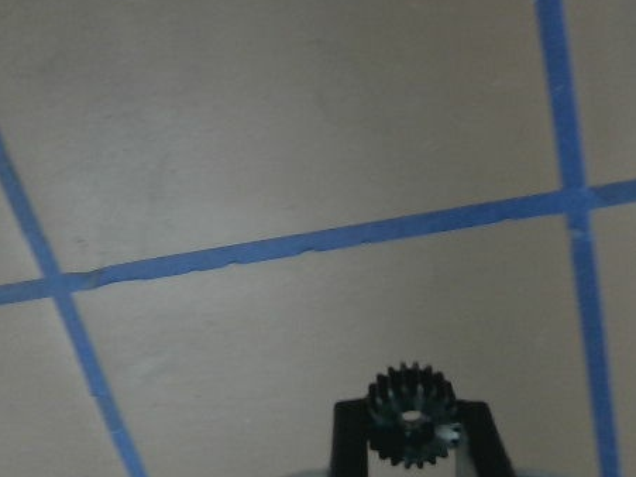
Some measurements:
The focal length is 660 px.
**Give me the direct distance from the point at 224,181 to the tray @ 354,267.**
No tray in view, so I can't say.

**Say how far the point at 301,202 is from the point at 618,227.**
~13.4cm

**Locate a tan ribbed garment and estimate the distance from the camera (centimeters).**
I can't find the tan ribbed garment in this picture.

